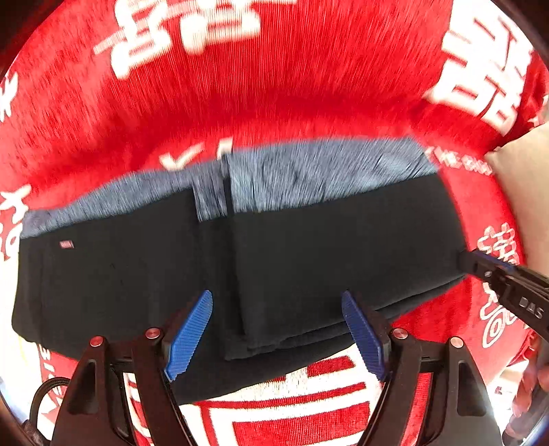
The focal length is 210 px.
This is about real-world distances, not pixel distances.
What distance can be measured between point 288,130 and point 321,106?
0.047 m

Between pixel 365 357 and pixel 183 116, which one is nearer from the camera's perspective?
pixel 365 357

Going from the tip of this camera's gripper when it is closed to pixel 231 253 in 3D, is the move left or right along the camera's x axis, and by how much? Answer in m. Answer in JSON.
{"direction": "left", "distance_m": 0.035}

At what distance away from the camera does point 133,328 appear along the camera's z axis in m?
0.145

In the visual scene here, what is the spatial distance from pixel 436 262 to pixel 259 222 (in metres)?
0.158

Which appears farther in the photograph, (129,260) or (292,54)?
(129,260)

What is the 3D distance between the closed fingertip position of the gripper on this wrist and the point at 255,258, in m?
0.032

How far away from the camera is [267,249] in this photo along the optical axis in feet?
0.509

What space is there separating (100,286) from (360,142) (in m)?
0.298

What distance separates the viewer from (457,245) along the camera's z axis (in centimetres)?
15.0

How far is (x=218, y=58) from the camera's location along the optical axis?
0.410ft

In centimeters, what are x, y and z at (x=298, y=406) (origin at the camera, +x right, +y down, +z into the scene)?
(1.9, 14.8, 13.7)

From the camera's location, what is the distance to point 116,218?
176 mm

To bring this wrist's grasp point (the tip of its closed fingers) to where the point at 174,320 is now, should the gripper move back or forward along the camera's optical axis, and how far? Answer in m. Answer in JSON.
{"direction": "back", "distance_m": 0.050}

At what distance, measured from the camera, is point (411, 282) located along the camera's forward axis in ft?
0.461

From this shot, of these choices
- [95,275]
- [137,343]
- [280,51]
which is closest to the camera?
[137,343]

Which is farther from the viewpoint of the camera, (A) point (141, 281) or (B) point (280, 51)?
(A) point (141, 281)

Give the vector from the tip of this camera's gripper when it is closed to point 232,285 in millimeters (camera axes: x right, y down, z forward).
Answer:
(-33, 4, 25)

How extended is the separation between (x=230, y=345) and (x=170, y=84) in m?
0.223

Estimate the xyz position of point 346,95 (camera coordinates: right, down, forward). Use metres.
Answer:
(0.074, -0.146, 0.182)

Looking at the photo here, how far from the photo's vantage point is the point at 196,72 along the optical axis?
0.434ft

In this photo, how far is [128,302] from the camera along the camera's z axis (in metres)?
0.153

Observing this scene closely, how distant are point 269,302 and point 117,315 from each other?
0.148 meters

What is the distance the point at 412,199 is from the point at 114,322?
0.304 m

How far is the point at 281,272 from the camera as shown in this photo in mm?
149

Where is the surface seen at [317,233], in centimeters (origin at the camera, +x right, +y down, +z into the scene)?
(3.1, 0.0, 15.8)

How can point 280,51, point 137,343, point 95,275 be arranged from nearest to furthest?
point 137,343 → point 280,51 → point 95,275
